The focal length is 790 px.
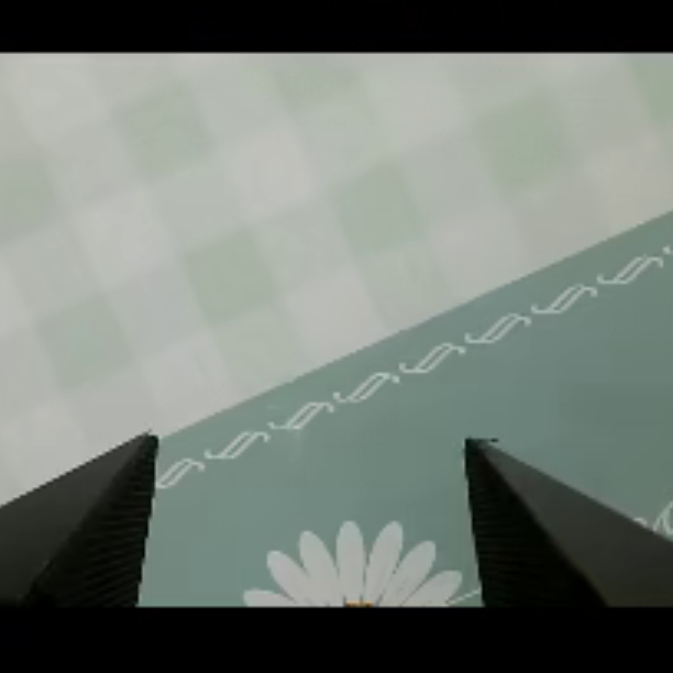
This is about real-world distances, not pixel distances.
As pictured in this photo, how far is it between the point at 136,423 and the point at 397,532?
0.139m

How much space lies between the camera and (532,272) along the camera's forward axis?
38.9 centimetres

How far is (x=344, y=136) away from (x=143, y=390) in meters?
0.158

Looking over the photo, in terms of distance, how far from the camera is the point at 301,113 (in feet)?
1.261

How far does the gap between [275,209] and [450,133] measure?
0.092 meters

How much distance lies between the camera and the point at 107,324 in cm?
38.6

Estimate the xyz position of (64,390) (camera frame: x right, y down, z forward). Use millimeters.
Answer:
(-133, 27, 386)

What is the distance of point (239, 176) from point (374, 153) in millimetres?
67

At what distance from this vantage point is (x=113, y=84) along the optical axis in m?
0.383

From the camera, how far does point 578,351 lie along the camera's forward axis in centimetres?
39.1

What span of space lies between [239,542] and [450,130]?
22.7cm

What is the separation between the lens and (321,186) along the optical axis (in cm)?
38.6

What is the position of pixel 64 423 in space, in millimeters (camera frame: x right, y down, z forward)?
(-134, 43, 387)

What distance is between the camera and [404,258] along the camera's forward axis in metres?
0.388

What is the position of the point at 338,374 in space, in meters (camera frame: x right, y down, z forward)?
(0.001, 0.019, 0.389)

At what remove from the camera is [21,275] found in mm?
384

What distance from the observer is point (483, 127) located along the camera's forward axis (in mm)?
386

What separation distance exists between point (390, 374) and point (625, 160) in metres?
0.154
